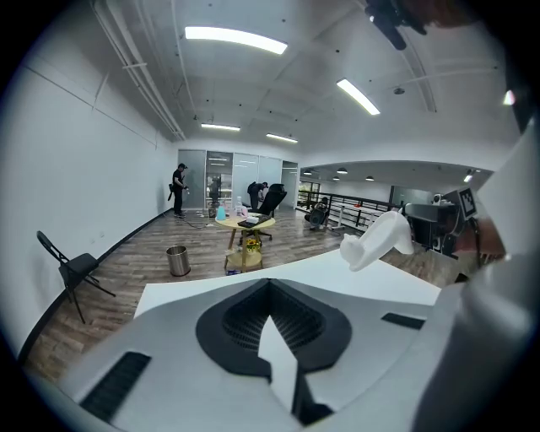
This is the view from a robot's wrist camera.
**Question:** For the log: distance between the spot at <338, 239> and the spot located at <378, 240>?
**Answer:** 3.02 metres.

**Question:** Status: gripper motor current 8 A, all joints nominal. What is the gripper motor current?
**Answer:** 8 A

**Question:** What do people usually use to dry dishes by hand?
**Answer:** A dish towel

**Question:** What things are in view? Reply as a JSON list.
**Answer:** ["folding chair", "waste bin", "wooden table", "office chair", "person in black", "ceiling lights", "shelves", "white table", "gripper"]

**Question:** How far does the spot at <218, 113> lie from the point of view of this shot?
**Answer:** 3.73 metres.

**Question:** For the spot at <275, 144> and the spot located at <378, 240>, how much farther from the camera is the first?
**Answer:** 5.02 metres.

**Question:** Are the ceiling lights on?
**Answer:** Yes, they are on

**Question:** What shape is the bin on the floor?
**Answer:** Cylindrical

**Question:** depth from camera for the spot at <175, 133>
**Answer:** 3.21 metres.

